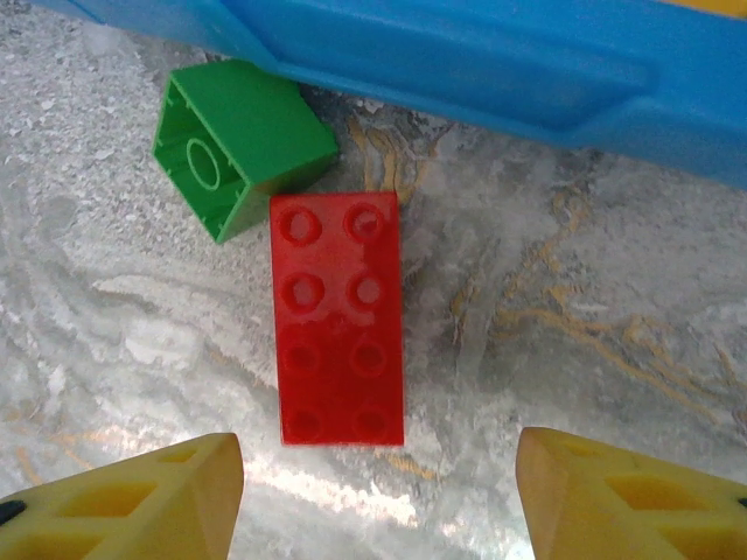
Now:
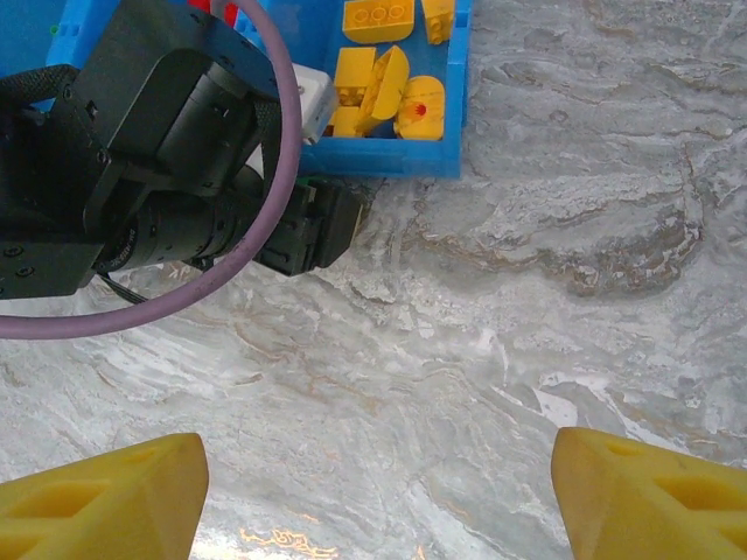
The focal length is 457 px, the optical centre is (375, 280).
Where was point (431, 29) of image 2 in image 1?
out of view
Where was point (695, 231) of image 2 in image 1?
out of view
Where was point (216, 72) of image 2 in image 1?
moved
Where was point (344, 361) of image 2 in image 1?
out of view
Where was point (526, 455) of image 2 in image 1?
out of view
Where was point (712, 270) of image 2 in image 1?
out of view
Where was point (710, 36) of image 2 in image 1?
out of view
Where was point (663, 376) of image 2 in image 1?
out of view
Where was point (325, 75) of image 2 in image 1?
moved
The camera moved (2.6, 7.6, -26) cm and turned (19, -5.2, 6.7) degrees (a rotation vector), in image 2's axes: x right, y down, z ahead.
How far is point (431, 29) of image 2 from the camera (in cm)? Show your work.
In image 1: out of view, so can't triangulate
Estimated depth ≈ 38.8 cm
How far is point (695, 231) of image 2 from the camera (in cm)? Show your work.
In image 1: out of view, so can't triangulate
Estimated depth ≈ 33.2 cm
